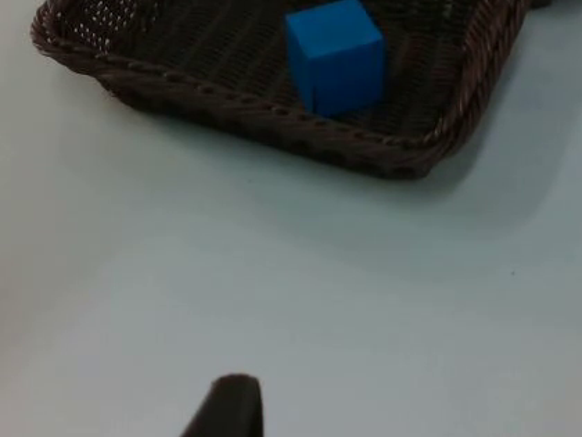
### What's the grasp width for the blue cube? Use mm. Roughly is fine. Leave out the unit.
64

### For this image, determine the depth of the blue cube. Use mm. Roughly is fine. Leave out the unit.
510

